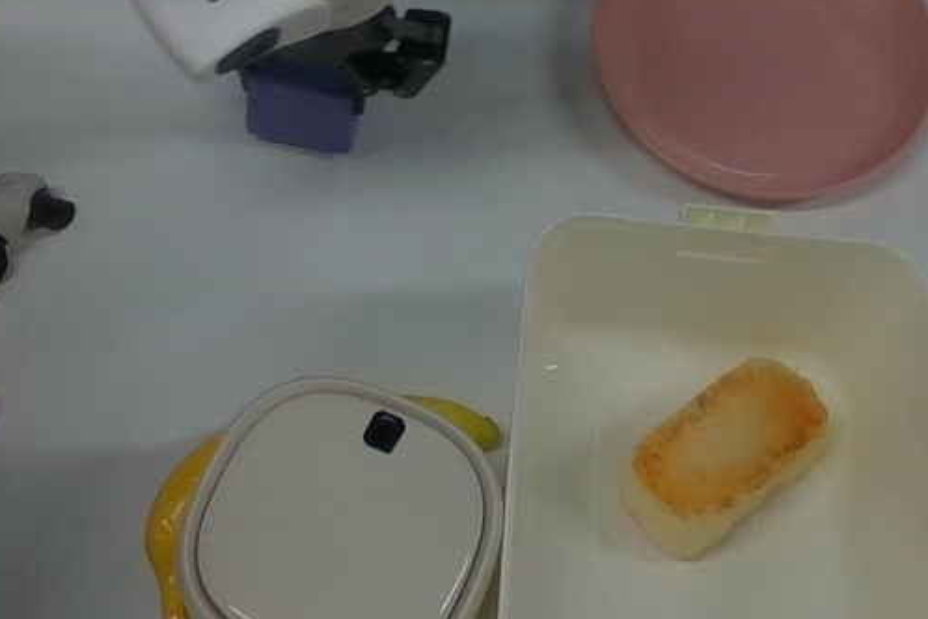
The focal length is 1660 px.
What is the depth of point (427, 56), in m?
0.821
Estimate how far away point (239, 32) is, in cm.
70.3
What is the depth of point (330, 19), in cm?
72.4
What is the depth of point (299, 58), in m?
0.785
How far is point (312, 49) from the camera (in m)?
0.775
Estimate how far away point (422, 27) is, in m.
0.825
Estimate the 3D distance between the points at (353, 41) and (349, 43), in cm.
0.2
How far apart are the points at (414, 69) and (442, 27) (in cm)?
2.8
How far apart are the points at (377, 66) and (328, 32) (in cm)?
12.0
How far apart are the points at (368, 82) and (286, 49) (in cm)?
9.7
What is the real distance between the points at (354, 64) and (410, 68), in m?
0.028
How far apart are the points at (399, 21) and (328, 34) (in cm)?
7.6
